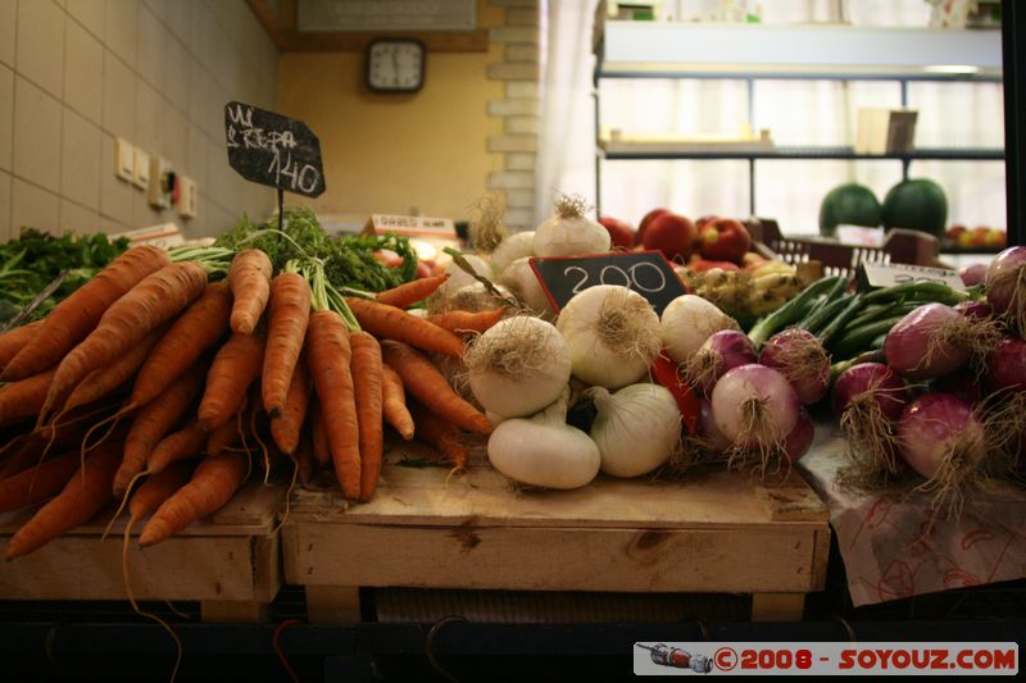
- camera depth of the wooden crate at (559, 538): 109.5cm
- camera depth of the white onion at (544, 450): 112.8cm
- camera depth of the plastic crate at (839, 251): 229.1cm
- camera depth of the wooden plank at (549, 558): 109.8cm
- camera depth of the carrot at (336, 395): 119.0cm
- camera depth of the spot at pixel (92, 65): 228.4cm
